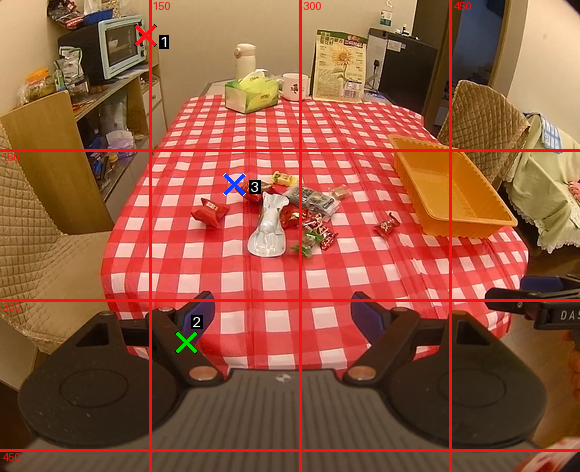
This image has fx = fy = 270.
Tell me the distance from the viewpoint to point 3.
47.3 cm
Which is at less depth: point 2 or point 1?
Point 2
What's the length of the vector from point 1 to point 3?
141.6 cm
